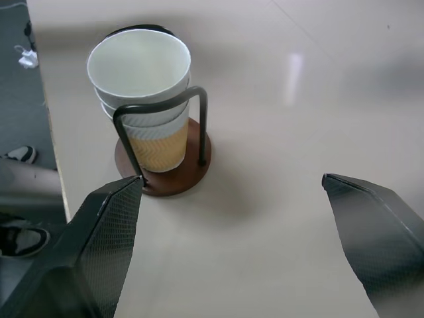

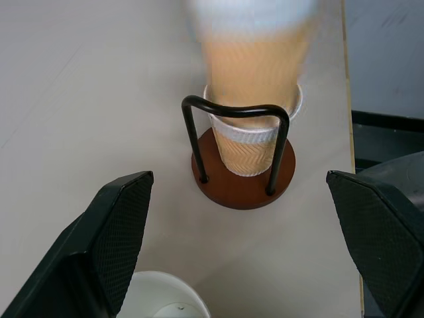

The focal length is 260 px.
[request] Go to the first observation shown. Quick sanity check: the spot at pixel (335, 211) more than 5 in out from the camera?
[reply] no
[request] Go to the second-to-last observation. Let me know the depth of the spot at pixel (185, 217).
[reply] Estimated at 10.2 in.
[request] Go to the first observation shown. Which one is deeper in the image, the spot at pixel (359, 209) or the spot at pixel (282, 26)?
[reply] The spot at pixel (282, 26) is farther.
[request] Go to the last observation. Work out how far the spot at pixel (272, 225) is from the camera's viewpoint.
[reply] That's 9.4 in.
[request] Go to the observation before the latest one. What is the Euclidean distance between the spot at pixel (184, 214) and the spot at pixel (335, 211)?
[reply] Roughly 7.3 in in a straight line.
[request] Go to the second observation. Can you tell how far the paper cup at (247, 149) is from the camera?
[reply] Roughly 7.9 in from the viewpoint.
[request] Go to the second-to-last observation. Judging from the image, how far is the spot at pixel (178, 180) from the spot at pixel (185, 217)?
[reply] I get 1.5 in.
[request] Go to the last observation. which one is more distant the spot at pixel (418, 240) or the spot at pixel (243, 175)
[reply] I think the spot at pixel (243, 175).
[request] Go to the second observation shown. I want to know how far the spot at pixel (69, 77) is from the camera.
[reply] The spot at pixel (69, 77) sits about 14.4 in away.
